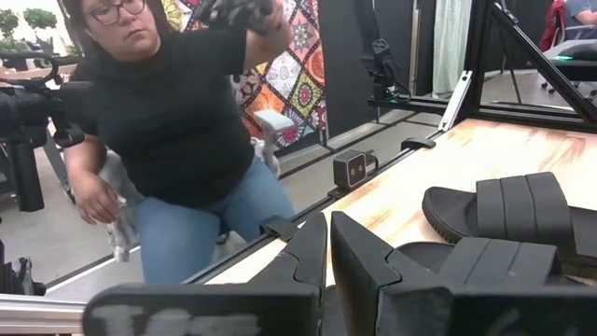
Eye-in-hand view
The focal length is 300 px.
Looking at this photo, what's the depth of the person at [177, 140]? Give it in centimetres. 58
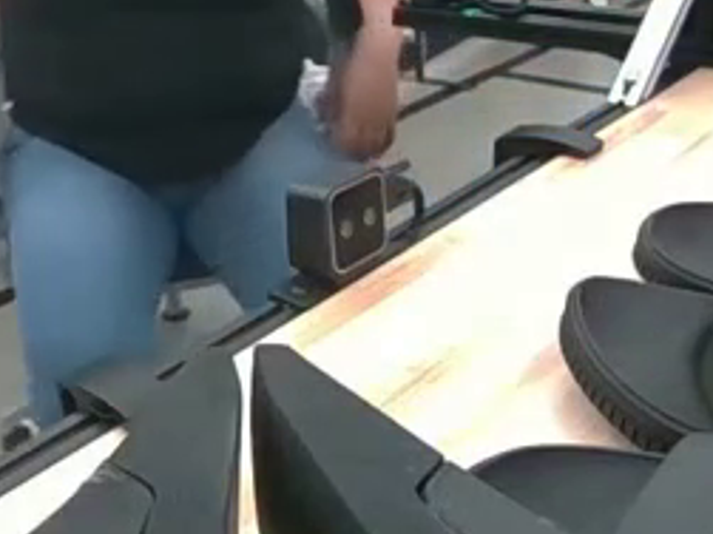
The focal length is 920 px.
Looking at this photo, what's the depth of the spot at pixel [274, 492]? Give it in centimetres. 9
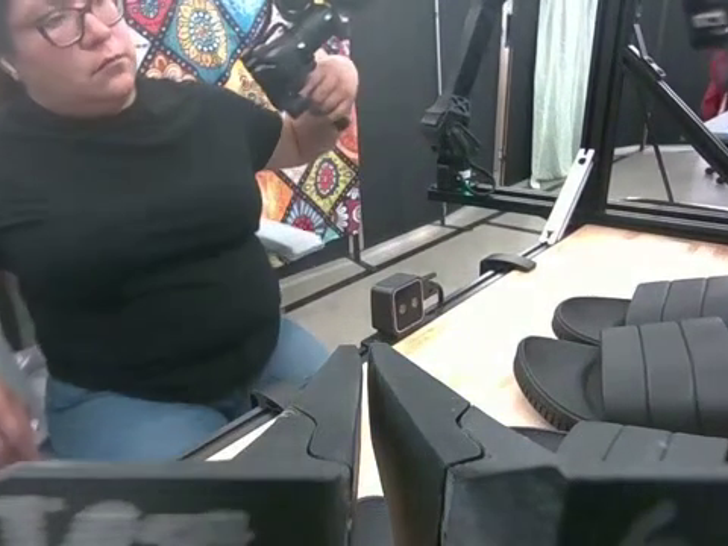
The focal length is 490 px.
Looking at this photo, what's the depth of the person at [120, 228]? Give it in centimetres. 48
